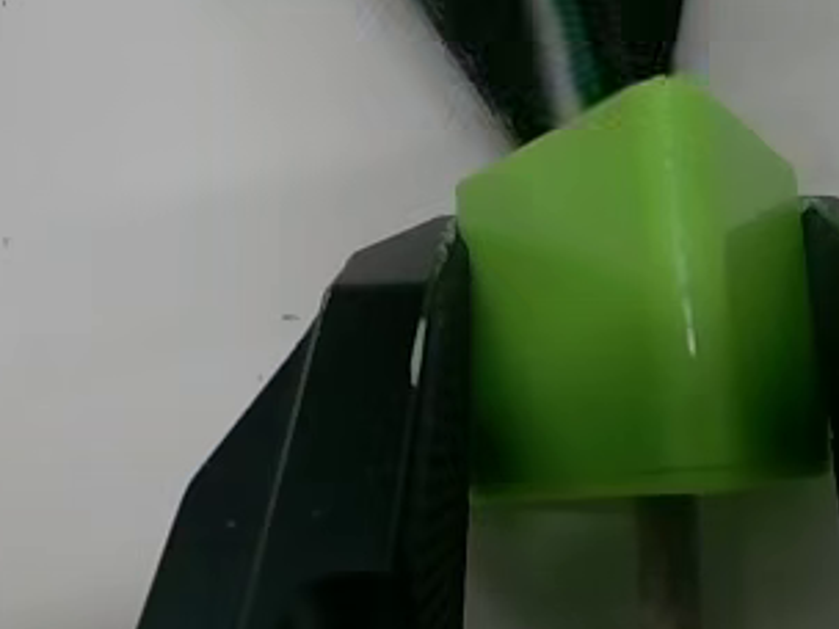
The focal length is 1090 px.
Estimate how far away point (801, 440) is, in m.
0.08
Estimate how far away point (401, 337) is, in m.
0.07
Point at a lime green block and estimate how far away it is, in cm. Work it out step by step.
Pixel: (638, 296)
Edge pixels: (625, 89), (654, 496)
Apparent size = √((654 - 625)² + (496 - 89)²) = 408 px
Physical size ≈ 3.1 cm
Depth = focal length × physical size / apparent size = 1090 × 3.1 / 408 = 8.3 cm
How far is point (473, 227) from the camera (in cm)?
9.3
